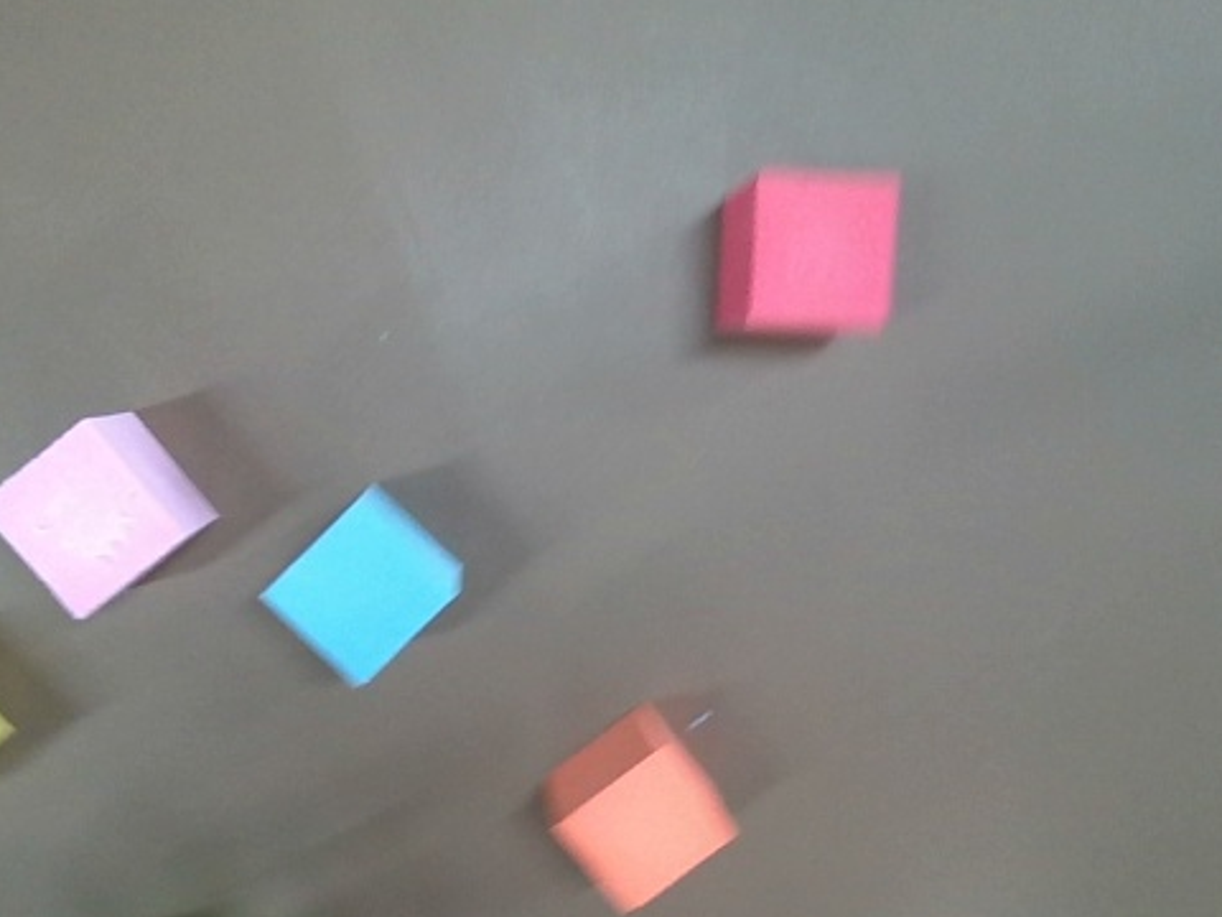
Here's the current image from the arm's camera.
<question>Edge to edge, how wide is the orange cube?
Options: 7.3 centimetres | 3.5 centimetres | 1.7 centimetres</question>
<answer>7.3 centimetres</answer>
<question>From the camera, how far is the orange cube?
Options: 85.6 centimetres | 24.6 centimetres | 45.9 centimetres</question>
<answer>45.9 centimetres</answer>
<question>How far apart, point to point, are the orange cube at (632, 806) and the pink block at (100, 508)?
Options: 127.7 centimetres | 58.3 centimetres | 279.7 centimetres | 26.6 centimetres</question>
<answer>26.6 centimetres</answer>
